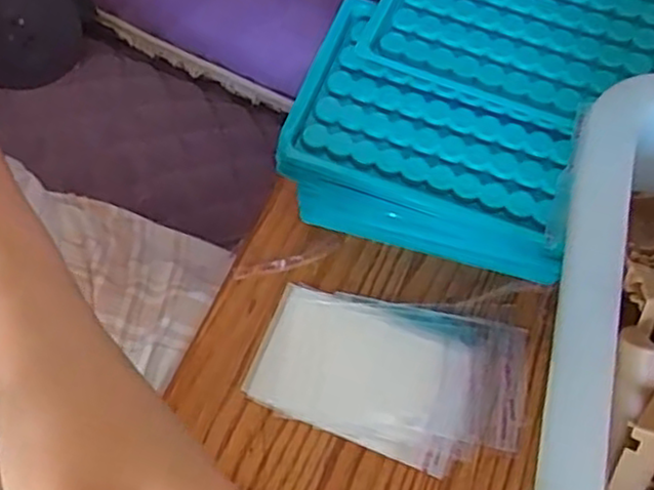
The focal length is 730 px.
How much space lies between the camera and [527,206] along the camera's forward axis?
1.012ft

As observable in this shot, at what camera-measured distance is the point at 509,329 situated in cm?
36.2

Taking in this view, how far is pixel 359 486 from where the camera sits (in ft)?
1.094

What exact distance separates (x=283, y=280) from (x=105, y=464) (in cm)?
18.8

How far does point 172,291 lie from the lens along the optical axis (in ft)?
1.261

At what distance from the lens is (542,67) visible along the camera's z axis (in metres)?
0.325

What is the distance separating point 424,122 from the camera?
32.3cm

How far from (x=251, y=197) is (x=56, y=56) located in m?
0.177

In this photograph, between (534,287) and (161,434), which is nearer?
(161,434)

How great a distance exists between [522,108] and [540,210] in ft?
0.153

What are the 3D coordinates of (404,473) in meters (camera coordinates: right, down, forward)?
(0.035, 0.103, 0.336)

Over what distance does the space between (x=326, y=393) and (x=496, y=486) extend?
86 mm

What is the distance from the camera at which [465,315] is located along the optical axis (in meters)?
0.365

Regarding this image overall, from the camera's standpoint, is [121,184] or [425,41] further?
[121,184]

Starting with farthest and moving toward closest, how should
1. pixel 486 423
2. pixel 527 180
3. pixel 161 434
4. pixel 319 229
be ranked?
pixel 319 229, pixel 486 423, pixel 527 180, pixel 161 434

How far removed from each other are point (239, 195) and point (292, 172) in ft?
0.568

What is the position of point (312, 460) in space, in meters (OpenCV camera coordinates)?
(-0.007, 0.099, 0.338)

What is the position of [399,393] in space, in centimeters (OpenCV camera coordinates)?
(3.4, 7.0, 35.0)

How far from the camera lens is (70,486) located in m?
0.185

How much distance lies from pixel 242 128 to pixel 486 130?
243 millimetres

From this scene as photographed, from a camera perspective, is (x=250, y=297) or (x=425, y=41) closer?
(x=425, y=41)

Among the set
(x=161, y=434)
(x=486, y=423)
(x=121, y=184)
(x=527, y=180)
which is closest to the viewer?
(x=161, y=434)

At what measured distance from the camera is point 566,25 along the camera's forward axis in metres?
0.335
